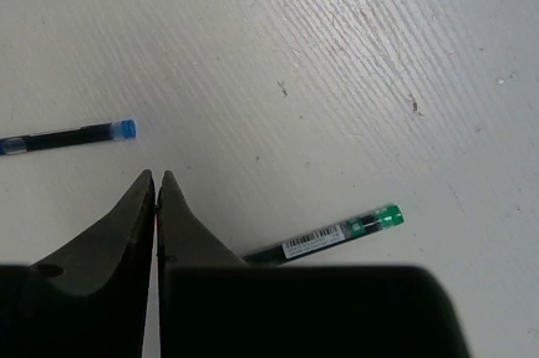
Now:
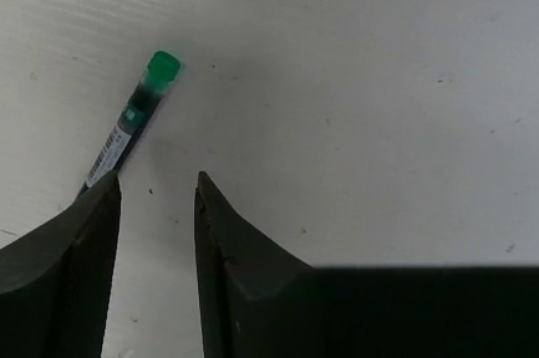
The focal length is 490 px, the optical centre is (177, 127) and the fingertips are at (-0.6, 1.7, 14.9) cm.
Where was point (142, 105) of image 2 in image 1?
[366, 226]
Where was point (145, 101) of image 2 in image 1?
[369, 224]
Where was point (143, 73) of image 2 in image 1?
[379, 209]
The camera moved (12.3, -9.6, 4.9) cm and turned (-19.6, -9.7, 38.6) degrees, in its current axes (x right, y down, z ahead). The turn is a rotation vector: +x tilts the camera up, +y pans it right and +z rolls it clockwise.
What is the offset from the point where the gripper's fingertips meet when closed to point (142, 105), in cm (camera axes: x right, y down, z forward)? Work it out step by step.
In image 1: (366, 226)
Lens distortion: small
With the camera's turn undone = (366, 226) rotated by (19.6, 9.7, -38.6) degrees = (438, -118)
Disparity in x = 438 - 142 = 296 px
Pixels from centre = 438 - 177 = 261 px
Depth = (focal length * move right - pixels from centre * move ahead) / disparity = (490 * 12.3 - 261 * 4.9) / 296 = (6027 - 1278.9) / 296 = 4748.1 / 296 = 16.0 cm
Right of the camera = (x - centre x) * depth / focal length = (142 - 177) * 16.0 / 490 = -1.1 cm
Down from the camera = (y - centre y) * depth / focal length = (105 - 127) * 16.0 / 490 = -0.7 cm
From the fingertips = (right, down, depth) - fingertips = (-1.1, -0.7, 16.0) - (-0.6, 1.7, 14.9) = (-0.5, -2.4, 1.1) cm
Between the fingers? no
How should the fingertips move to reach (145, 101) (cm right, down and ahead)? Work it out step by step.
In image 1: (369, 224)
Lens distortion: small
With the camera's turn undone = (369, 224) rotated by (19.6, 9.7, -38.6) degrees = (440, -122)
Disparity in x = 440 - 145 = 295 px
Pixels from centre = 440 - 177 = 263 px
Depth = (focal length * move right - pixels from centre * move ahead) / disparity = (490 * 12.3 - 263 * 4.9) / 295 = (6027 - 1288.7) / 295 = 4738.3 / 295 = 16.1 cm
Right of the camera = (x - centre x) * depth / focal length = (145 - 177) * 16.1 / 490 = -1.1 cm
Down from the camera = (y - centre y) * depth / focal length = (101 - 127) * 16.1 / 490 = -0.9 cm
From the fingertips = (right, down, depth) - fingertips = (-1.1, -0.9, 16.1) - (-0.6, 1.7, 14.9) = (-0.5, -2.6, 1.2) cm
Between the fingers? no
